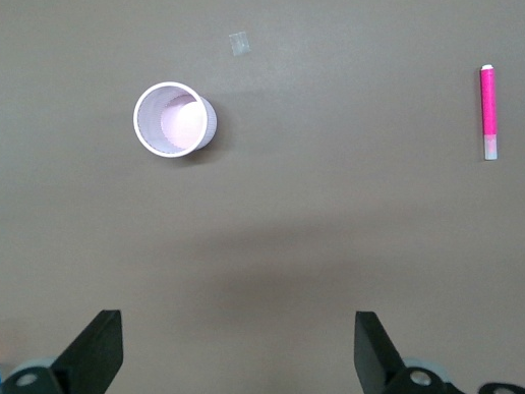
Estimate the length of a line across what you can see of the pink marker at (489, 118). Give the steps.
True span ≈ 13.1 cm
Endpoints: (487, 64), (491, 159)
Span in pixels = √((491 - 487)² + (159 - 64)²) = 95 px
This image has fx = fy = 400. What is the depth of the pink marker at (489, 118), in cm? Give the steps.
Depth = focal length · true span / span in pixels = 400 · 13.1 / 95 = 55.2 cm
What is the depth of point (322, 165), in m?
0.57
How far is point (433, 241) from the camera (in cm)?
57.4
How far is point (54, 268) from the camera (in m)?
0.60
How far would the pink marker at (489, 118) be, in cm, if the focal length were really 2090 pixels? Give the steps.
Depth = focal length · true span / span in pixels = 2090 · 13.1 / 95 = 288.2 cm
